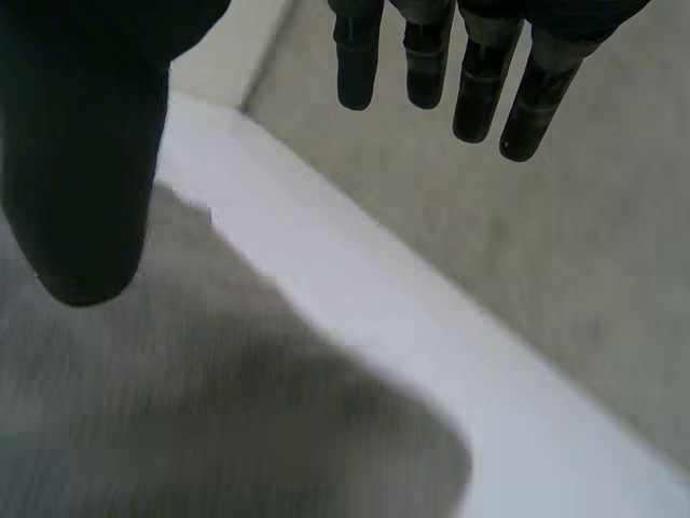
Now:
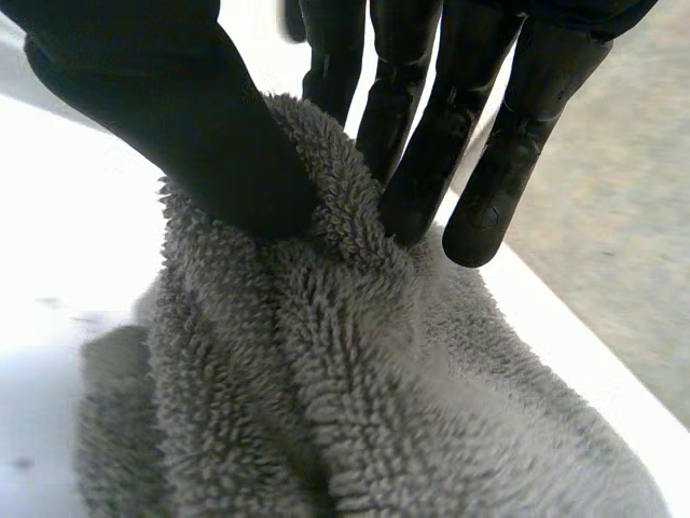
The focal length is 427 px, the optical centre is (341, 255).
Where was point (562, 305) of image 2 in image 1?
[354, 207]
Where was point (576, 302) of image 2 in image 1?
[366, 202]
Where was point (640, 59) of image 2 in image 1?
out of view
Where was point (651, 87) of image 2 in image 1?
out of view
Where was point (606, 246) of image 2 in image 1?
[381, 148]
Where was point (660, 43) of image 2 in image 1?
out of view
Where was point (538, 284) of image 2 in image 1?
[332, 192]
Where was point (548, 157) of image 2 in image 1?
[325, 73]
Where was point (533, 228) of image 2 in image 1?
[324, 143]
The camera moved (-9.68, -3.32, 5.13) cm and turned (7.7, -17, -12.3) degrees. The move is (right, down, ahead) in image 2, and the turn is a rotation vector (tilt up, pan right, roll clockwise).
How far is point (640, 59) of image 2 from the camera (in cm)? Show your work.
In image 1: out of view, so can't triangulate
Depth by eye ≈ 66.7 cm
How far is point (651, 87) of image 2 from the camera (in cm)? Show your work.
In image 1: out of view, so can't triangulate
Depth by eye ≈ 64.7 cm
